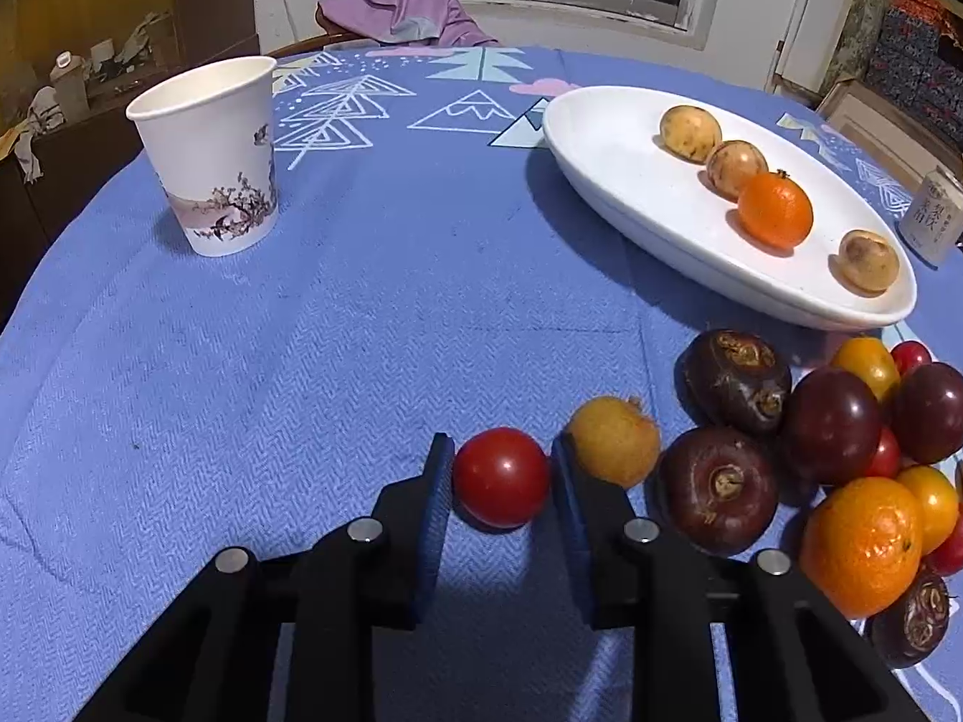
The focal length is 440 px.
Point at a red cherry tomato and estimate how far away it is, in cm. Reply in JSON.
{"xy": [501, 476], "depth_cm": 10.5}
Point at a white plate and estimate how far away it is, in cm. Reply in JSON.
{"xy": [601, 133], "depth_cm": 26.6}
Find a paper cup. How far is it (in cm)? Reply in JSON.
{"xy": [203, 123], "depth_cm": 12.9}
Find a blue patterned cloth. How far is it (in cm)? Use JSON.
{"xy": [171, 405], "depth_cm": 12.6}
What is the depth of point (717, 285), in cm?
16.4
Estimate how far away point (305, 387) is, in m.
0.14
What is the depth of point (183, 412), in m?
0.12
